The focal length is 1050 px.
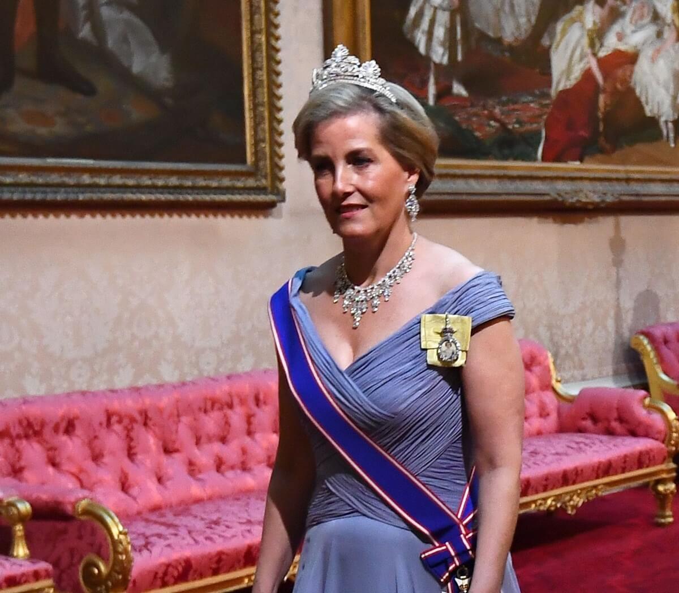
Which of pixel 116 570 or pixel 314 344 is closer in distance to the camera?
pixel 314 344

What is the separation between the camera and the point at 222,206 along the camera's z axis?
5434mm

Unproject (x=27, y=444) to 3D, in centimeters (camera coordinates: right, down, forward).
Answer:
(-132, 62, 442)

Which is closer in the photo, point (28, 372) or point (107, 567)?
point (107, 567)

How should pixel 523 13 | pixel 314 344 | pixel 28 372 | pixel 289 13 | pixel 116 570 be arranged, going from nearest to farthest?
1. pixel 314 344
2. pixel 116 570
3. pixel 28 372
4. pixel 289 13
5. pixel 523 13

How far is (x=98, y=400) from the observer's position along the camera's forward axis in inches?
184

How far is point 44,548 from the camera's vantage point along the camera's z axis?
3.98m

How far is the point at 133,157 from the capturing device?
5.05 m

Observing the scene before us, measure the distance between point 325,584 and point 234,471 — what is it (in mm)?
3351

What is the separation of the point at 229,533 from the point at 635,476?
9.62ft

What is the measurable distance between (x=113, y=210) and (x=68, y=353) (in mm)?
717

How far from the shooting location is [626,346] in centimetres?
771

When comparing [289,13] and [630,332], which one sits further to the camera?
[630,332]

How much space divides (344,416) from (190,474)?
3.39 metres

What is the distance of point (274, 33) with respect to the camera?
5.57 m

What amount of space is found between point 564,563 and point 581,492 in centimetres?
48

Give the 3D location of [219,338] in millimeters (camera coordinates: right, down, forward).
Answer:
(-628, 218, 5492)

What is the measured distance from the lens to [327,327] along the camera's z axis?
175cm

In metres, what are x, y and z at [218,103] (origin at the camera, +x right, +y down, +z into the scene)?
(-0.62, -0.99, 5.37)

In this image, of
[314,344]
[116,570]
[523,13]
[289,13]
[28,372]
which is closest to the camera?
[314,344]

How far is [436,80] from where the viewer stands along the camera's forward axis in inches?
250

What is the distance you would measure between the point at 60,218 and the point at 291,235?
4.54 ft

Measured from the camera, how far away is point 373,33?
600 cm
